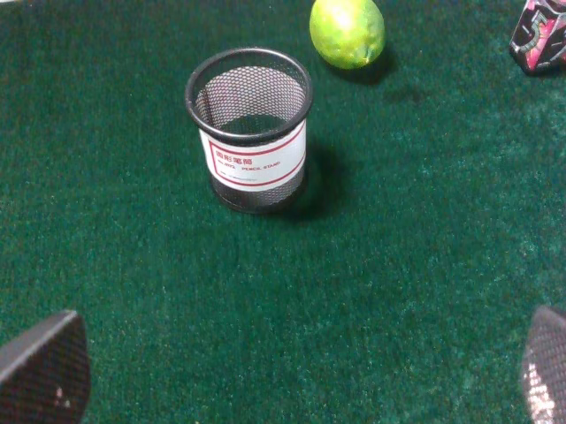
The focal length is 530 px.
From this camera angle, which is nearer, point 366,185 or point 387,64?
point 366,185

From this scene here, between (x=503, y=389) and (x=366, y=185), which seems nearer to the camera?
(x=503, y=389)

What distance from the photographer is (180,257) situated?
411 millimetres

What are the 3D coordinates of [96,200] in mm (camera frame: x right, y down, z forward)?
(-156, -12, 441)

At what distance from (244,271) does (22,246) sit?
17.4 centimetres

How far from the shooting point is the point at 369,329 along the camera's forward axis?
37.8 cm

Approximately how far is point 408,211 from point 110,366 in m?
0.250

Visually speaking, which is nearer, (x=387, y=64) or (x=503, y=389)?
(x=503, y=389)

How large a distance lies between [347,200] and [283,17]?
0.787 feet

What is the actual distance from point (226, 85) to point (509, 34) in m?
0.316

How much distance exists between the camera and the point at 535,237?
41.7 cm

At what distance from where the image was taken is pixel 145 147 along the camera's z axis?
0.471m

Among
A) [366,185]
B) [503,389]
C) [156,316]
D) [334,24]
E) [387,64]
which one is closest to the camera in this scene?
[503,389]

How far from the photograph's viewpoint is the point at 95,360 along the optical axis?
0.368m

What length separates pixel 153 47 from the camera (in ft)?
1.782

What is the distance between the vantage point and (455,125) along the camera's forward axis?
18.92 inches

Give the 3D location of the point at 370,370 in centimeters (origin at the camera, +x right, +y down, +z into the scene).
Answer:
(5.5, 10.4, 36.2)

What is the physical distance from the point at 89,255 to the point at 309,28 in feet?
0.936

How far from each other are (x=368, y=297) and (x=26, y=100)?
1.192 feet

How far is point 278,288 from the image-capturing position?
395mm

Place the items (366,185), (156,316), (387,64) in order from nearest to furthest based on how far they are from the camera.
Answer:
(156,316) → (366,185) → (387,64)

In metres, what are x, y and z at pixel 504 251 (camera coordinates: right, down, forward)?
(0.164, 0.027, 0.410)

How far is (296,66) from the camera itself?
15.04 inches
